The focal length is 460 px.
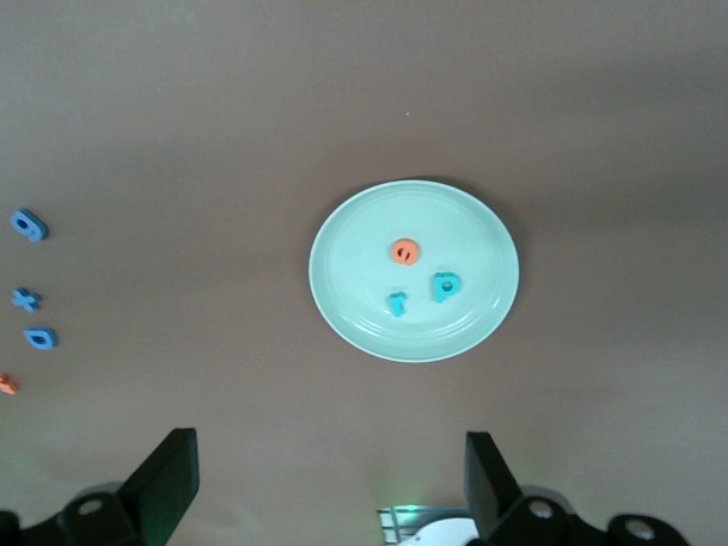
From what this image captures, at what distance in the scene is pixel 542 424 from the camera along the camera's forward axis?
1.785ft

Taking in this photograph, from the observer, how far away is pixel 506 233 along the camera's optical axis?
0.408m

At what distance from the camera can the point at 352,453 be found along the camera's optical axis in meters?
0.605

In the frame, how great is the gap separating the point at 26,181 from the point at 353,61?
35.3 cm

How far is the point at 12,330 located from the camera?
566mm

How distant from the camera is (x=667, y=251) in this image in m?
0.423

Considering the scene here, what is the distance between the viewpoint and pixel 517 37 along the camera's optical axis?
0.355 meters

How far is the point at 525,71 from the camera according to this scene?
14.41 inches

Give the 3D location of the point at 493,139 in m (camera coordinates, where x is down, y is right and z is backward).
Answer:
(-0.114, 0.110, -0.394)

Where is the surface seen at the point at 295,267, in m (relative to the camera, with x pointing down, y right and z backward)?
(-0.006, -0.070, -0.477)

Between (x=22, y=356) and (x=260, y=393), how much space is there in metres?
0.311

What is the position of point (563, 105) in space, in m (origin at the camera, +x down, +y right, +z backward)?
(-0.137, 0.163, -0.375)

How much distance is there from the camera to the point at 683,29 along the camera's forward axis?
1.117ft

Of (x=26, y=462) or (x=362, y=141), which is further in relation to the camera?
(x=26, y=462)

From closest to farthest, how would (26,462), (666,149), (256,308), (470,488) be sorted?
(470,488) → (666,149) → (256,308) → (26,462)

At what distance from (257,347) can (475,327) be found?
9.72 inches

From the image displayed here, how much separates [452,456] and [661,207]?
1.238ft

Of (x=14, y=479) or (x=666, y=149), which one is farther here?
(x=14, y=479)

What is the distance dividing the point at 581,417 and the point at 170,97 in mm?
547

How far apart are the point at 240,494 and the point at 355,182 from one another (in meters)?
0.508

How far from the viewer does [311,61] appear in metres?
0.381

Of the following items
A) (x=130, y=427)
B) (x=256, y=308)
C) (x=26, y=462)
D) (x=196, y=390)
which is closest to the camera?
(x=256, y=308)

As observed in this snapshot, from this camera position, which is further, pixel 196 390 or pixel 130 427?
pixel 130 427
